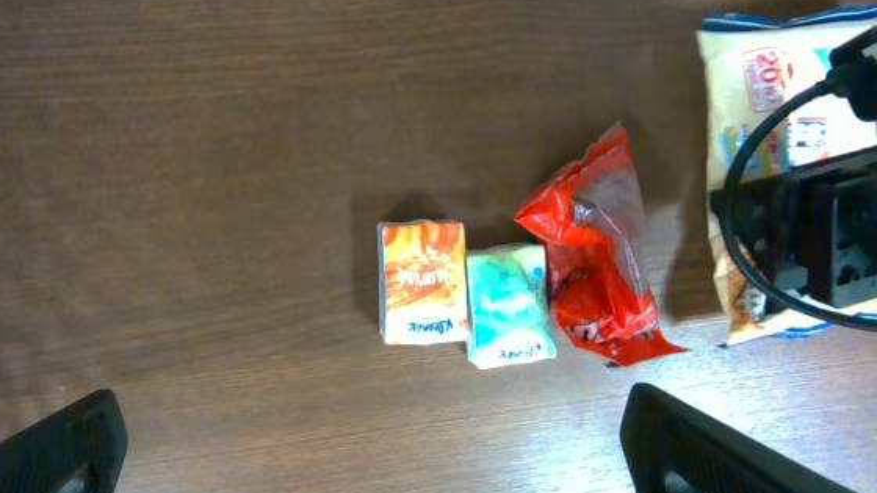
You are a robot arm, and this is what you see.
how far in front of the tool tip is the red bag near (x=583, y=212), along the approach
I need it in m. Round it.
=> 0.21m
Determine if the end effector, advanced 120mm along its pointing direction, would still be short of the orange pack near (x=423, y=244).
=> Yep
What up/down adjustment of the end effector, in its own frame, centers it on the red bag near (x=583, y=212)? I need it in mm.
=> Down 50mm
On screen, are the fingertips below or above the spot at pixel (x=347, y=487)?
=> Above
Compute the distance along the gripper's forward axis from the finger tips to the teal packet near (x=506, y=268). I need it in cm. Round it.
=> 21cm
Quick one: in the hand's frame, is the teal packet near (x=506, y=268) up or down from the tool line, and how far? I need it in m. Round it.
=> Down 0.09m
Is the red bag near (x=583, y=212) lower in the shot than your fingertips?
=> Nope
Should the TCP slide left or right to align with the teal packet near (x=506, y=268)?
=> Right
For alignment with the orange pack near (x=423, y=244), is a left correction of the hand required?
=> Nope
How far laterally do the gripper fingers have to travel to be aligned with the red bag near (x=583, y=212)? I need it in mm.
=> Right 125mm
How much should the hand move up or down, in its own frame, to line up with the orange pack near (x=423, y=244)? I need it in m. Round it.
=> Down 0.07m
